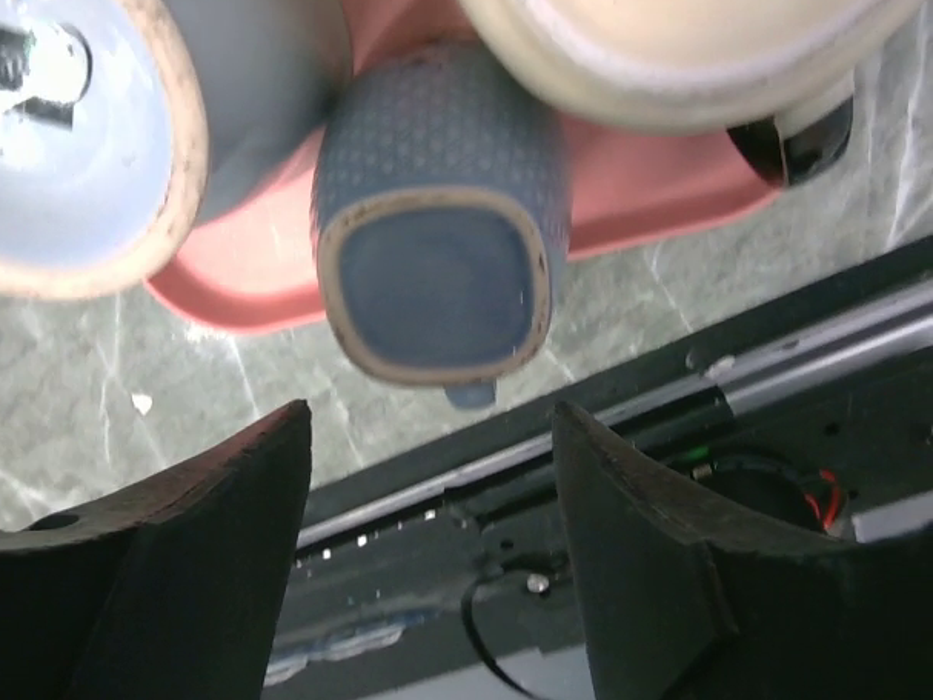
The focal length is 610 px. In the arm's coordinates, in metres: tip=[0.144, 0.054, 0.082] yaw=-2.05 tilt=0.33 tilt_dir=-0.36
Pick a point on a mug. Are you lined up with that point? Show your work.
Mug: pixel (443, 185)
Spot straight below the gripper: (449, 280)
Gap right in the image ≈ 0.005 m
Gap up in the image ≈ 0.064 m
Image right, in the arm's axes = (cos(yaw), sin(yaw)) = (cos(-2.05), sin(-2.05)) = (-0.461, -0.887)
Image up, in the arm's axes = (-sin(yaw), cos(yaw)) = (0.887, -0.461)
Move = gap right × image right + gap up × image up = 0.005 × (-0.461, -0.887) + 0.064 × (0.887, -0.461) = (0.054, -0.034) m
Goal = tip + move = (0.144, 0.054) + (0.054, -0.034) = (0.198, 0.020) m
Distance to move = √(0.054² + (-0.034)²) = 0.064 m
Lined up (within 0.02 m)? 0.064 ≥ 0.02, so no
